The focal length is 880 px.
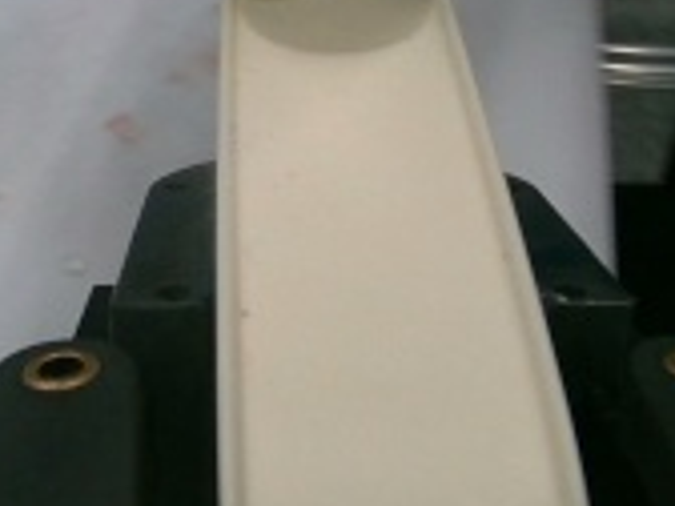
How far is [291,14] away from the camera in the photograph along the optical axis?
0.102 metres

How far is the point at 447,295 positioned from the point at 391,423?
14 millimetres

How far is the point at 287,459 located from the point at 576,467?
0.075ft

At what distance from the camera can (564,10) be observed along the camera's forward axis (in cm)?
31.3

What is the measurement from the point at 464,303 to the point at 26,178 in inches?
8.94

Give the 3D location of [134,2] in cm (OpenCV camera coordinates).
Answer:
(-7.7, -9.4, 32.9)

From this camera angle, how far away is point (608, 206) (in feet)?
0.854

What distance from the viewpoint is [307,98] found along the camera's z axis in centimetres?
9.7

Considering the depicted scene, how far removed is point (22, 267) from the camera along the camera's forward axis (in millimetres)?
252

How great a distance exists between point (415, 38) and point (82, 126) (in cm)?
20.8

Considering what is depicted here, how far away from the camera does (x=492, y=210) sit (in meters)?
0.085

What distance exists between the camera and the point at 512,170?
26.7cm

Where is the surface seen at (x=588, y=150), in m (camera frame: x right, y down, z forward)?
(0.076, -0.031, 0.272)

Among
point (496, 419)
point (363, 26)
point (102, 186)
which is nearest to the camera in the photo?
point (496, 419)

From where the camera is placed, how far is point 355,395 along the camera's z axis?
0.237 feet

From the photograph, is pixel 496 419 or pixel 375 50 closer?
pixel 496 419

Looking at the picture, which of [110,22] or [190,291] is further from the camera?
[110,22]

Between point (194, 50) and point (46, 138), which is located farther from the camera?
point (194, 50)

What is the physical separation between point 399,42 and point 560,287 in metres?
0.035

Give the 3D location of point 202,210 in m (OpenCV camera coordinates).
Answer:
(-0.016, -0.005, 0.101)

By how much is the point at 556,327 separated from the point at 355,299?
0.021 meters

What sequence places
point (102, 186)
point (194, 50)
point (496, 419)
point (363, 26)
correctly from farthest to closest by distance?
point (194, 50) > point (102, 186) > point (363, 26) > point (496, 419)

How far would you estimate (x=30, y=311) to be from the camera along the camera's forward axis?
0.243 metres
